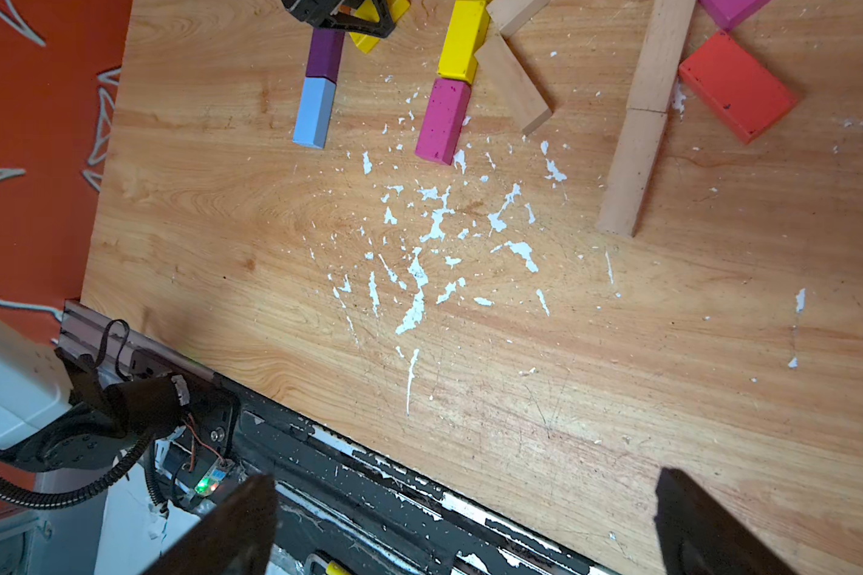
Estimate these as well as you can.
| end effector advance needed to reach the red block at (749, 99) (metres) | 0.192 |
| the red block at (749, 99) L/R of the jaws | right |
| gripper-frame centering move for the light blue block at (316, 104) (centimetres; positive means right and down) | -15.1, -3.9 |
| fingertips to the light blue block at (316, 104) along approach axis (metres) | 0.351 |
